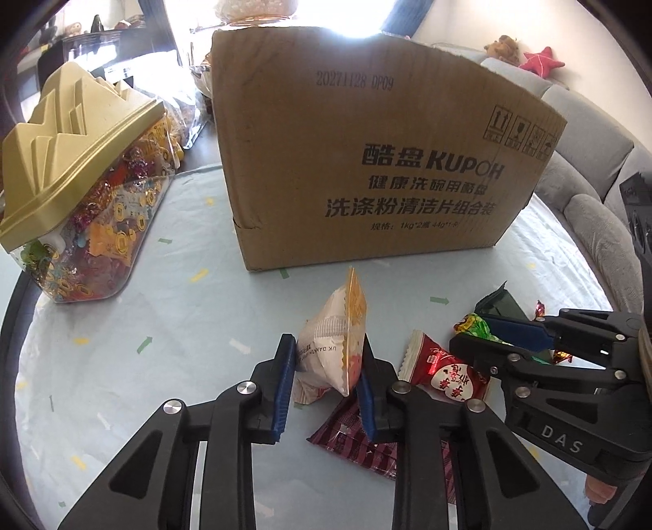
Is it the big cardboard box near x=367, y=163 or the pale blue tablecloth near x=163, y=326 that's farther from the camera?
1: the big cardboard box
2: the pale blue tablecloth
2: the pale blue tablecloth

Measure the big cardboard box near x=367, y=163 to the pale blue tablecloth near x=163, y=326, straight line.
1: 9cm
2: 16cm
2: 16cm

Is the white-and-orange snack pack near x=334, y=347 more than 20cm from where the picture was taken?
1: No
2: Yes
1: No

Work out how far the surface at x=478, y=178 is from the camera's viewpoint.
1: 24cm
2: 13cm
2: 13cm

How far is the surface at x=229, y=482 away from the white-and-orange snack pack near x=334, y=347?
1: 6cm
2: 12cm
3: 1cm
4: 3cm
1: 6cm

Checking: how far is the surface at x=518, y=321 from my camera right now?
1: 12cm
2: 18cm
3: 6cm
4: 8cm
1: 12cm

